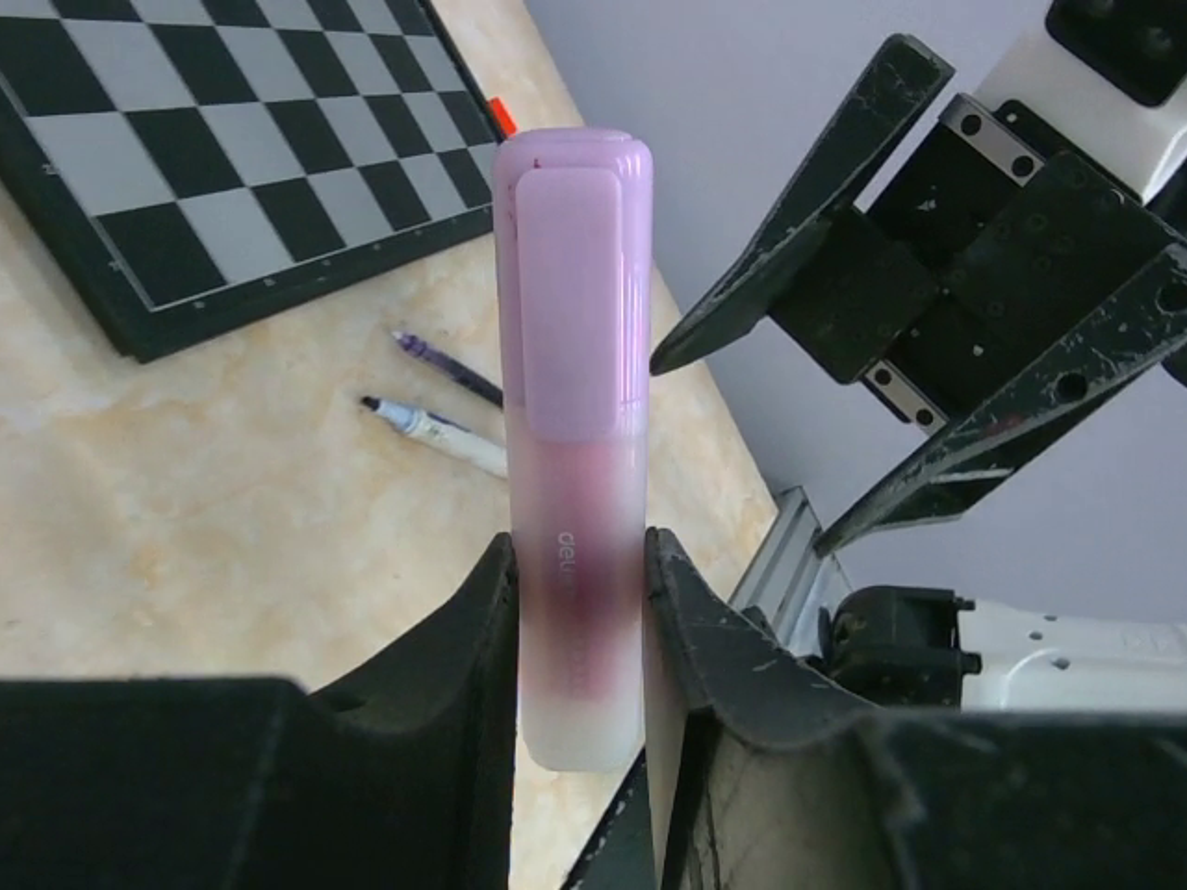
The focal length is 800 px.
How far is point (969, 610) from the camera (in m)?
0.434
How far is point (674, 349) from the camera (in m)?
0.240
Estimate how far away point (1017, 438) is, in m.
0.242
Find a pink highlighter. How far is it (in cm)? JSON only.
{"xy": [572, 175], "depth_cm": 11.0}
